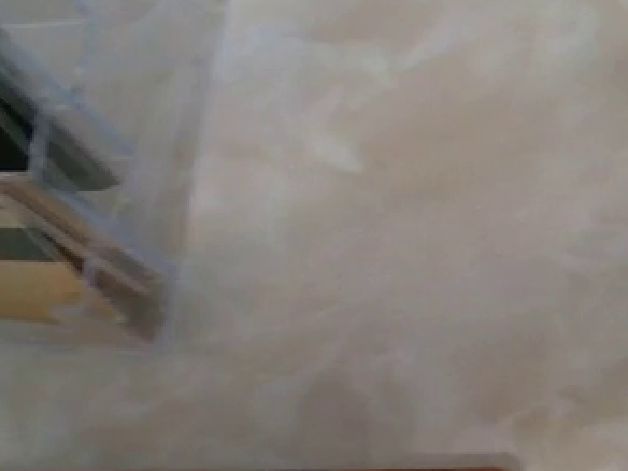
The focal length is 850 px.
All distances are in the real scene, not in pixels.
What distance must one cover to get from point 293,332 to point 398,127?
58 millimetres

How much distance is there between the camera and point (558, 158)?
7.68 inches

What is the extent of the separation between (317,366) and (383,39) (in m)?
0.09

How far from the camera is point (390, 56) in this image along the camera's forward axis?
0.22 meters

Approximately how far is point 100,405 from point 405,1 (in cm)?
13.5

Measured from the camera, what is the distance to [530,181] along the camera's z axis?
0.20 metres

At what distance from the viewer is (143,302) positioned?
22.6cm

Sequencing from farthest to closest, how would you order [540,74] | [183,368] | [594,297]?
1. [183,368]
2. [540,74]
3. [594,297]

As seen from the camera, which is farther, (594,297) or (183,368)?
(183,368)

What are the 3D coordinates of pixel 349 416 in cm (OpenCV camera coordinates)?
(0.8, 4.3, 20.0)

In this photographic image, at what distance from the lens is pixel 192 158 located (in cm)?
24.3

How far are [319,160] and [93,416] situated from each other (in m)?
0.09

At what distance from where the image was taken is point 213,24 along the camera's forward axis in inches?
9.96

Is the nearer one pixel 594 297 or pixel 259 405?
pixel 594 297

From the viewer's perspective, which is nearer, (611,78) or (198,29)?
(611,78)

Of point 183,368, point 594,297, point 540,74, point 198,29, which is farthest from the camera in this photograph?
point 198,29

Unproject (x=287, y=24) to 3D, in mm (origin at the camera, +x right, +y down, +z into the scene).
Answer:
(-7, -57, 242)

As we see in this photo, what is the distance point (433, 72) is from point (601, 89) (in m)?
0.04

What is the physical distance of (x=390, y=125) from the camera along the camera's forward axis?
0.22m

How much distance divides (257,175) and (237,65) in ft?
0.11

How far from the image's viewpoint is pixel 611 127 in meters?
0.19

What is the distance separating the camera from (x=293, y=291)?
21.7 cm

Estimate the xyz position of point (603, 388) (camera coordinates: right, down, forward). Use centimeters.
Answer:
(6.2, 3.3, 17.5)
